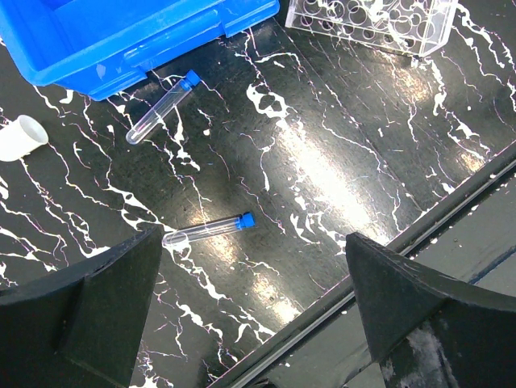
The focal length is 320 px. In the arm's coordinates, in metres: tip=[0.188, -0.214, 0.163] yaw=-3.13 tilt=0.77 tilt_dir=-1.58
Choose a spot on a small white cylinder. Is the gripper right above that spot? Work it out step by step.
Small white cylinder: at (20, 137)
Going straight down, the gripper lands at: (253, 201)
Offset right in the picture ≈ -0.204 m
Offset up in the picture ≈ 0.057 m
Picture right, in the arm's axes = (cos(yaw), sin(yaw)) = (cos(-3.13), sin(-3.13)) = (-1.000, -0.012)
Picture up, in the arm's axes = (-sin(yaw), cos(yaw)) = (0.012, -1.000)
Move = offset right × picture right + offset up × picture up = -0.204 × (-1.000, -0.012) + 0.057 × (0.012, -1.000) = (0.205, -0.055) m
New position = tip + move = (0.188, -0.214) + (0.205, -0.055) = (0.393, -0.269) m
Distance to move = √(0.205² + (-0.055)²) = 0.212 m
Lined up (within 0.02 m)? 0.212 ≥ 0.02, so no
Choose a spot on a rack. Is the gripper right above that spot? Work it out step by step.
Rack: at (370, 20)
Going straight down, the gripper lands at: (253, 201)
Offset right in the picture ≈ 0.105 m
Offset up in the picture ≈ 0.167 m
Picture right, in the arm's axes = (cos(yaw), sin(yaw)) = (cos(-3.13), sin(-3.13)) = (-1.000, -0.012)
Picture up, in the arm's axes = (-sin(yaw), cos(yaw)) = (0.012, -1.000)
Move = offset right × picture right + offset up × picture up = 0.105 × (-1.000, -0.012) + 0.167 × (0.012, -1.000) = (-0.103, -0.168) m
New position = tip + move = (0.188, -0.214) + (-0.103, -0.168) = (0.085, -0.382) m
Distance to move = √((-0.103)² + (-0.168)²) = 0.197 m
Lined up (within 0.02 m)? 0.197 ≥ 0.02, so no
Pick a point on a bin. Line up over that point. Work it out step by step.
Bin: at (121, 40)
Going straight down, the gripper lands at: (253, 201)
Offset right in the picture ≈ -0.089 m
Offset up in the picture ≈ 0.115 m
Picture right, in the arm's axes = (cos(yaw), sin(yaw)) = (cos(-3.13), sin(-3.13)) = (-1.000, -0.012)
Picture up, in the arm's axes = (-sin(yaw), cos(yaw)) = (0.012, -1.000)
Move = offset right × picture right + offset up × picture up = -0.089 × (-1.000, -0.012) + 0.115 × (0.012, -1.000) = (0.090, -0.114) m
New position = tip + move = (0.188, -0.214) + (0.090, -0.114) = (0.278, -0.328) m
Distance to move = √(0.090² + (-0.114)²) = 0.145 m
Lined up before the move (within 0.02 m)? 0.145 ≥ 0.02, so no
